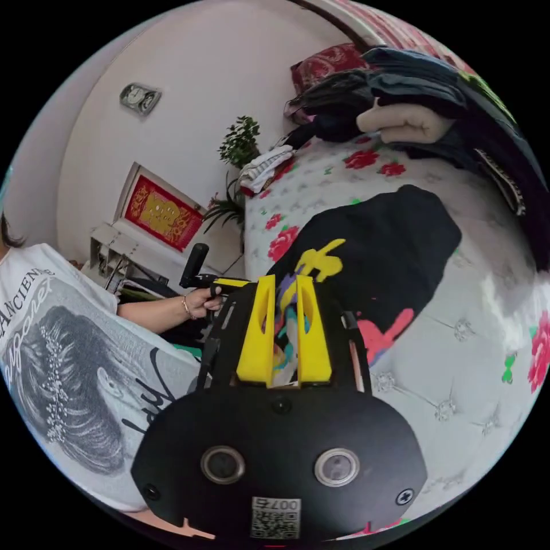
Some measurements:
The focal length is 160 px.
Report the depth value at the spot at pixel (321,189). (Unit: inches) Looks like 21 in.
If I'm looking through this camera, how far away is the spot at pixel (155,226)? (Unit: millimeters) About 2050 mm from the camera.
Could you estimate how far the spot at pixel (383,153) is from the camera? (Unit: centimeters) The spot at pixel (383,153) sits about 39 cm away.
